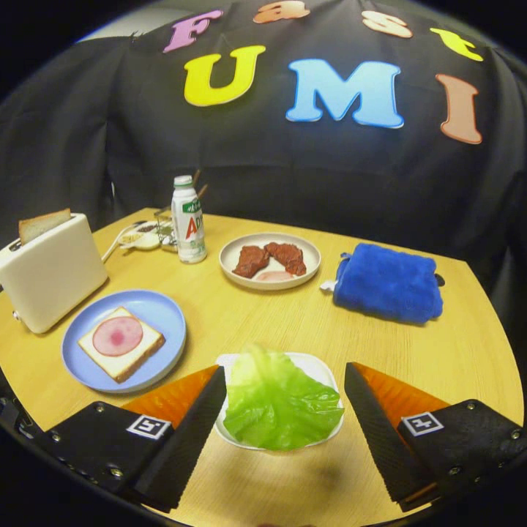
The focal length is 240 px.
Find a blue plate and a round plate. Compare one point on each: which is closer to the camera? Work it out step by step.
Blue plate: pixel (149, 304), depth ≈ 34.8 cm
Round plate: pixel (263, 238), depth ≈ 58.6 cm
Depths: 34.8 < 58.6
Closer to the camera: blue plate
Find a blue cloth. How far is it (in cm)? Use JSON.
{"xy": [386, 280], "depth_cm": 37.6}
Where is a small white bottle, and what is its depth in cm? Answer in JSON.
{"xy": [184, 203], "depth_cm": 42.3}
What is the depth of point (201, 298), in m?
0.403
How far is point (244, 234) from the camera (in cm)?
67.4
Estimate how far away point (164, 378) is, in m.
0.239
